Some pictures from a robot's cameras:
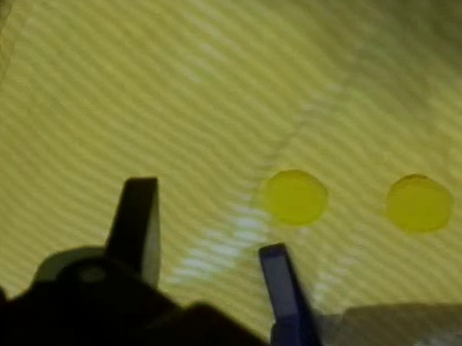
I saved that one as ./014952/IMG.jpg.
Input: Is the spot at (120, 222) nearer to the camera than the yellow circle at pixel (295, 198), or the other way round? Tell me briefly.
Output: The spot at (120, 222).
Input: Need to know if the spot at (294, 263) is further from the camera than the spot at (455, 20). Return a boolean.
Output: True
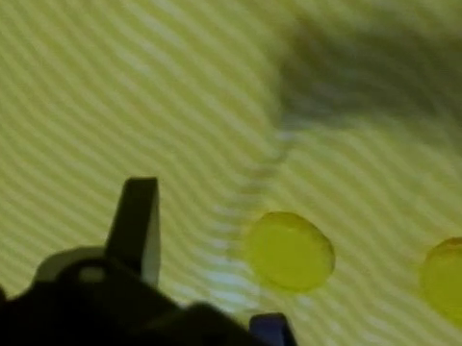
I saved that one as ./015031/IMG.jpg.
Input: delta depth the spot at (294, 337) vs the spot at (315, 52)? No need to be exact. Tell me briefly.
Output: Around 63 mm, I think.
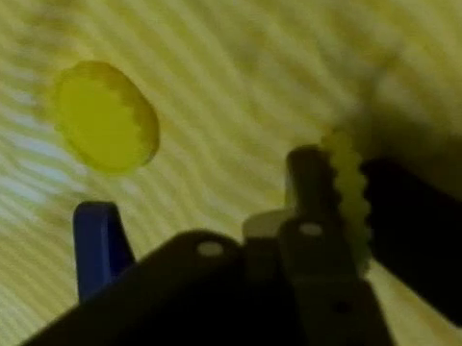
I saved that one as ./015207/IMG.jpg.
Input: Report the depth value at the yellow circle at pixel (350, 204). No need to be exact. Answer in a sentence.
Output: Its depth is about 141 mm.
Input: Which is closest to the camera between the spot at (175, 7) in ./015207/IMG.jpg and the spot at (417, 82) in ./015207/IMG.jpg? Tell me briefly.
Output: Should be the spot at (417, 82) in ./015207/IMG.jpg.
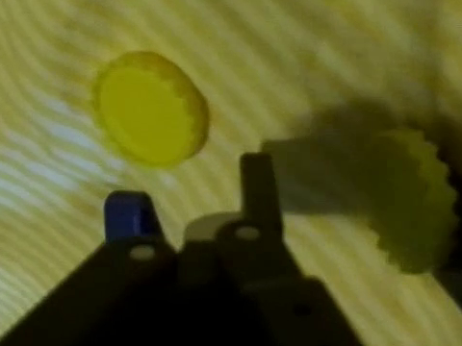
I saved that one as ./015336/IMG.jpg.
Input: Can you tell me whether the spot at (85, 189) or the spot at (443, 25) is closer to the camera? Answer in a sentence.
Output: I'd say the spot at (443, 25).
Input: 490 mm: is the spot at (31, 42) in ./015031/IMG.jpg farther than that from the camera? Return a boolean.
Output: False
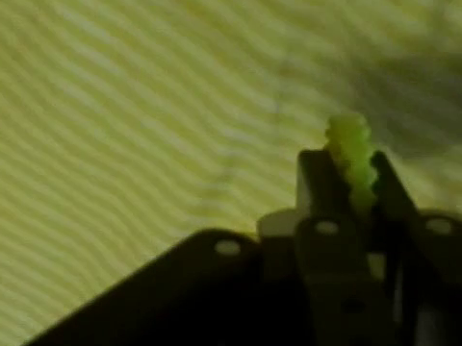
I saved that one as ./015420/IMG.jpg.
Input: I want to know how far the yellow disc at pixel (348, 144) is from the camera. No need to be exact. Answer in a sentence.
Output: I'd say 160 mm.
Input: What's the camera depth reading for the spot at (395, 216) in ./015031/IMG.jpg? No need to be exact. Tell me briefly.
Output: 234 mm.
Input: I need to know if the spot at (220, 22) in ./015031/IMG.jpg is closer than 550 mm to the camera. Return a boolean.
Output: True
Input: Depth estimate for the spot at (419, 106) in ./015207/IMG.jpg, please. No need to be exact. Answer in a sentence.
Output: I'd say 139 mm.
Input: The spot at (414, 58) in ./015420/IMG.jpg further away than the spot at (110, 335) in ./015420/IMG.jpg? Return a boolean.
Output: True
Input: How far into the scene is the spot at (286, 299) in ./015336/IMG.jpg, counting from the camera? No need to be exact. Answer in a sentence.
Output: I'd say 101 mm.
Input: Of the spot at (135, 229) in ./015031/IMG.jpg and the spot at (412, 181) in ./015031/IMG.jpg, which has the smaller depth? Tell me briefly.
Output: the spot at (135, 229) in ./015031/IMG.jpg
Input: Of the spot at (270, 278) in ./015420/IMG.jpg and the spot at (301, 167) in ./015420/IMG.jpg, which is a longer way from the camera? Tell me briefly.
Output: the spot at (301, 167) in ./015420/IMG.jpg
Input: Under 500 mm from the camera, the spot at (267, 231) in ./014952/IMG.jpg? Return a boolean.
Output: True
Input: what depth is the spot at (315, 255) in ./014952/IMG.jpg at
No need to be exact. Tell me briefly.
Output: Looks like 387 mm.
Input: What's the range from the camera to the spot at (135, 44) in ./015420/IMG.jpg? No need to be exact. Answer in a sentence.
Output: That's 232 mm.
